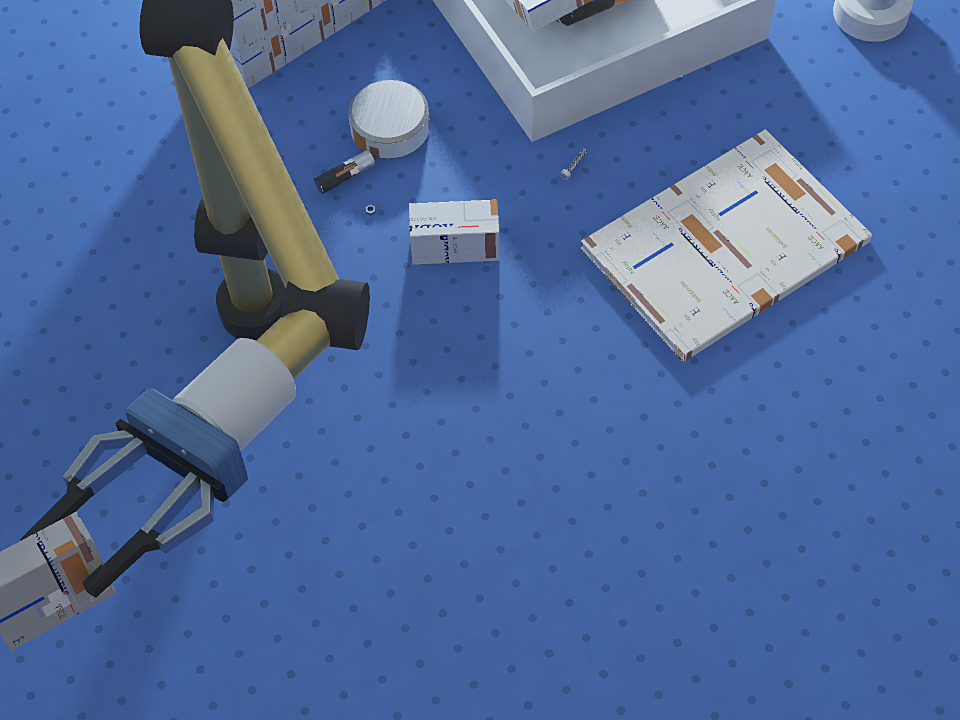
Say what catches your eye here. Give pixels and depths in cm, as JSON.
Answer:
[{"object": "bolt", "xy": [567, 172], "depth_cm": 168.1}, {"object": "can", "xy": [389, 119], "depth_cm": 169.0}]

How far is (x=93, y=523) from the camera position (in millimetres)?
1499

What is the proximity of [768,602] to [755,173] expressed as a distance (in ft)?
1.546

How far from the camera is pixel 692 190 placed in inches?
65.49

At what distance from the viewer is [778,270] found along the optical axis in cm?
161.2

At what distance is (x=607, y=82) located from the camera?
1.697 metres

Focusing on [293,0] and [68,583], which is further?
[293,0]

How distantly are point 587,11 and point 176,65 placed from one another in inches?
24.48

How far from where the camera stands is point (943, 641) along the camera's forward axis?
4.680 ft

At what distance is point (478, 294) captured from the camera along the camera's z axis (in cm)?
162.0

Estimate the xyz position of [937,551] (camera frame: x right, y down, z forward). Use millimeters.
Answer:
(419, 175, 1470)

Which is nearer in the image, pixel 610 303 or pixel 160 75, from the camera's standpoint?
pixel 610 303

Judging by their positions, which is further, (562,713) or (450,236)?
(450,236)

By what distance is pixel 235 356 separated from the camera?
1213 mm

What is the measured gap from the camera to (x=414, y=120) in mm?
1689

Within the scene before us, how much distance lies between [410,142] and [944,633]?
2.385ft

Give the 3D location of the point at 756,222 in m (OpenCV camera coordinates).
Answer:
(0.283, -0.141, 1.642)

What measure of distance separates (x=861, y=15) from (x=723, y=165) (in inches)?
9.73
